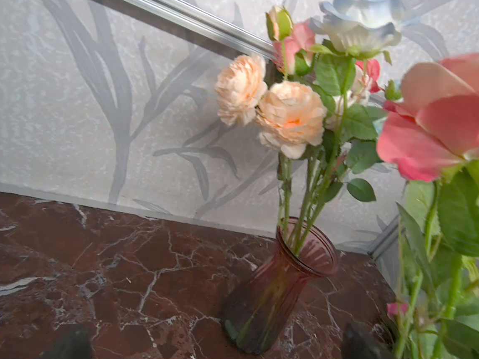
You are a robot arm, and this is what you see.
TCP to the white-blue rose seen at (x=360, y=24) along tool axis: 22.2cm
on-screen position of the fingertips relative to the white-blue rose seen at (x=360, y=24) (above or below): below
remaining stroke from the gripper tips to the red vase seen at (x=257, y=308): 24.2cm
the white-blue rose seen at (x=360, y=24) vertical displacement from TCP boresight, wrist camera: 9.0cm up
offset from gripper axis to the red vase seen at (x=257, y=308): 6.5cm to the right and 27.7cm down
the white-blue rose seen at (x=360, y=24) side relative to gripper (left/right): right
